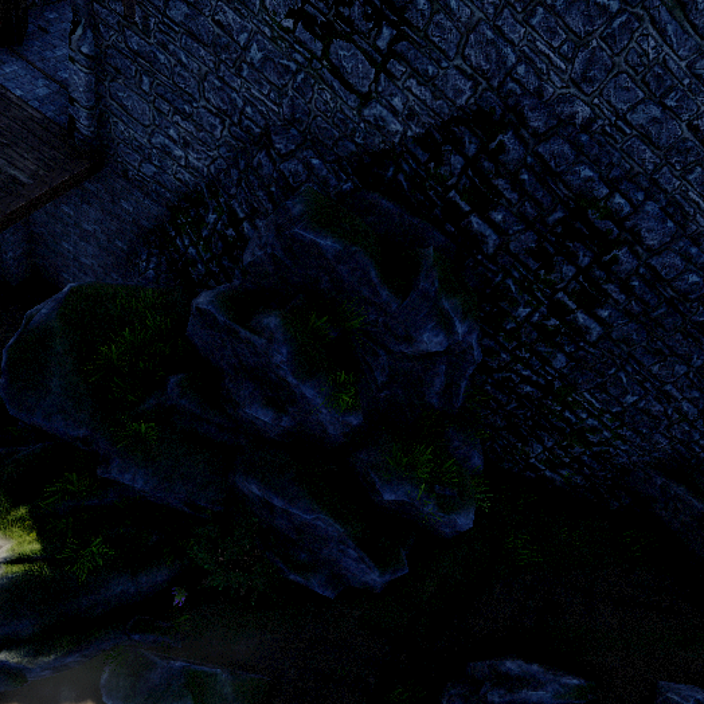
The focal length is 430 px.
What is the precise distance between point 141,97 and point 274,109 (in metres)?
2.96

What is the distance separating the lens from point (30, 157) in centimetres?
960

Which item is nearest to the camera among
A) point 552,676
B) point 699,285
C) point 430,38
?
point 430,38

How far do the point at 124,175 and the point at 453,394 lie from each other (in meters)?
9.40

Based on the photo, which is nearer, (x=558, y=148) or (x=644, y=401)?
(x=558, y=148)

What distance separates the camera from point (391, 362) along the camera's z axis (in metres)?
8.35

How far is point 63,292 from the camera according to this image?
995cm

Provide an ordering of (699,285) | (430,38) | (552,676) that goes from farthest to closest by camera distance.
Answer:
(552,676)
(699,285)
(430,38)

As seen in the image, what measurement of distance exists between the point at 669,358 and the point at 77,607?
13.6 metres

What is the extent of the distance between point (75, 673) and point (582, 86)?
15147mm

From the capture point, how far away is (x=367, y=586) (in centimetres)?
972

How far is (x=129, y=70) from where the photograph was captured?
894 cm

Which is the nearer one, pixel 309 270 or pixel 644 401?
pixel 309 270

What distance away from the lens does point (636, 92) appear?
250 inches

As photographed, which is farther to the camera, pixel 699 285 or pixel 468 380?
pixel 468 380

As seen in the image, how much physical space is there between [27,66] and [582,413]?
1533cm

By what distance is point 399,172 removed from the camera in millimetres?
8315

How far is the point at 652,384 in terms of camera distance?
9.19m

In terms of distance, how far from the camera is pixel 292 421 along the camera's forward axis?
8.43 meters

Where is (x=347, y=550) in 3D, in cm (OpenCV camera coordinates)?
(-8, 417, 885)

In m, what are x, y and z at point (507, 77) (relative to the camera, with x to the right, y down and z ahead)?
(2.46, -4.29, 6.80)

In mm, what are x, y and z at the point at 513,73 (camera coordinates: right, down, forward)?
(2540, -4316, 6730)

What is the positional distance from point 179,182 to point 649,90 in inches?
368
